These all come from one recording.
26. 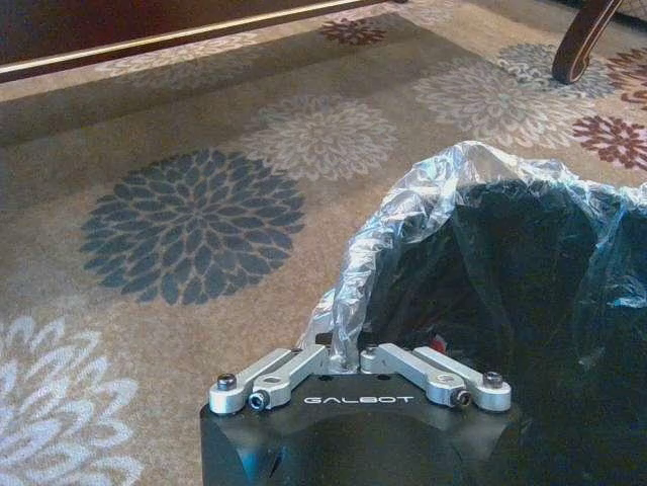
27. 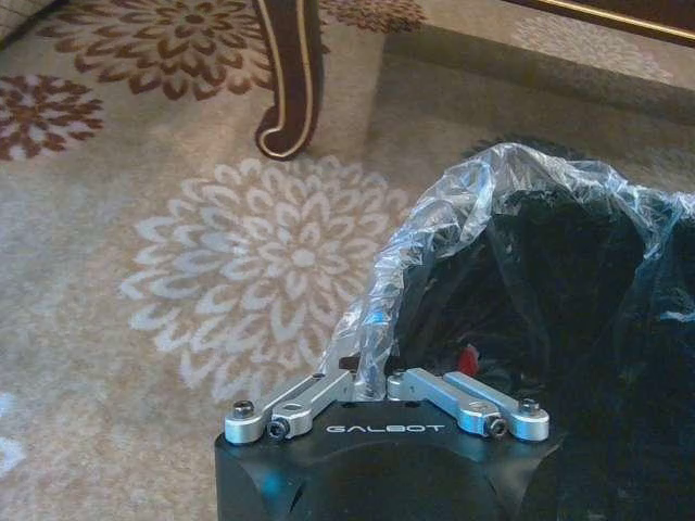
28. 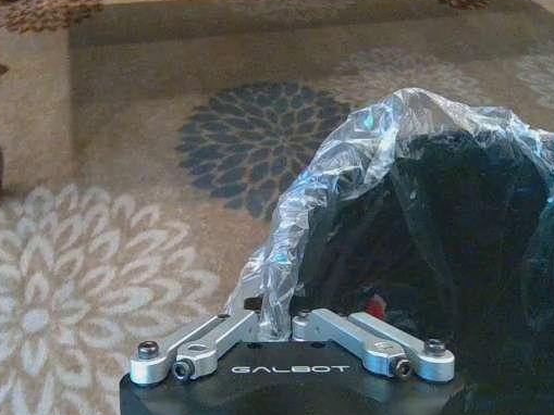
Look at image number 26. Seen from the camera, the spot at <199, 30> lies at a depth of 45.3 centimeters.
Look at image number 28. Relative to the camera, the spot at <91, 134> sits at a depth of 74.0 centimeters.
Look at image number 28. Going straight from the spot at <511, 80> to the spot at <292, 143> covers 57.8 centimeters.
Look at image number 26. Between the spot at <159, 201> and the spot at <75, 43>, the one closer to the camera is the spot at <75, 43>.
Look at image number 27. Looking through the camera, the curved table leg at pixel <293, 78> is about 60.0 centimeters away.
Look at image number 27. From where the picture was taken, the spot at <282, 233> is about 62.6 centimeters away.
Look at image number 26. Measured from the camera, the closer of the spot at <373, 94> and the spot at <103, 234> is the spot at <103, 234>.
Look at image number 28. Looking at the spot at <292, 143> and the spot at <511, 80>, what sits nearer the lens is the spot at <292, 143>.
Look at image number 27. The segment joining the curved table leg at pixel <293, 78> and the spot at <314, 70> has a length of 3.1 centimeters.
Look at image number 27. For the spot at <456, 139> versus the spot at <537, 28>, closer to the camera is the spot at <456, 139>.
